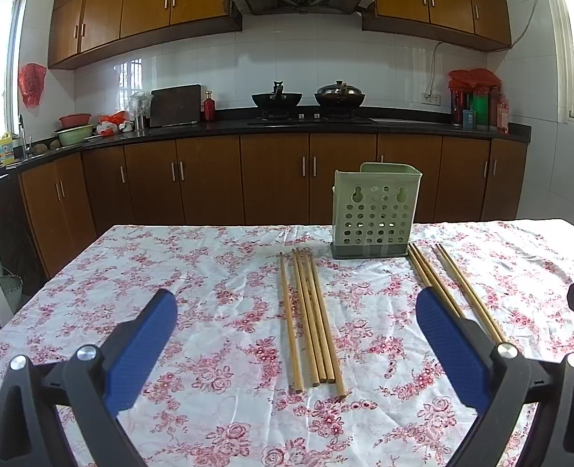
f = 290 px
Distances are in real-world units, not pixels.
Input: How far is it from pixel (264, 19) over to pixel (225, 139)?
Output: Close to 107 centimeters.
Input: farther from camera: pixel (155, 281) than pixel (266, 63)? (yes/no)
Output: no
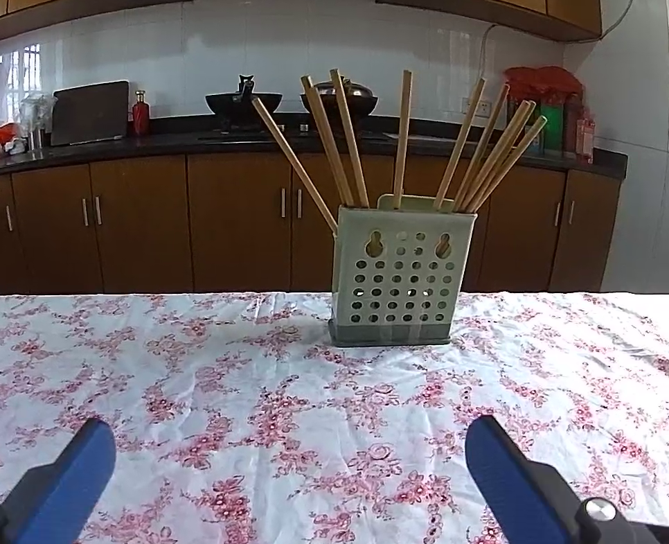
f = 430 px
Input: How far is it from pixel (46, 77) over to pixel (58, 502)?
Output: Close to 242 centimeters.
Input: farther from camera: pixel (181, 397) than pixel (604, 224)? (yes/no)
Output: no
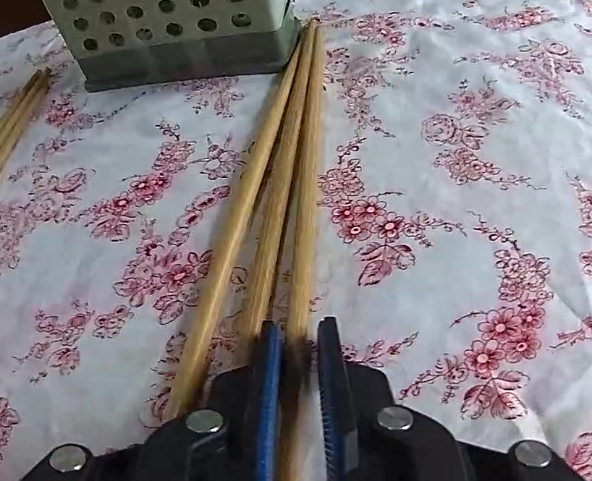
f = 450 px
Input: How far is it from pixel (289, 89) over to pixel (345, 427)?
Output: Close to 16 centimeters.
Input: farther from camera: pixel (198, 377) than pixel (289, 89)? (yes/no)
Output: no
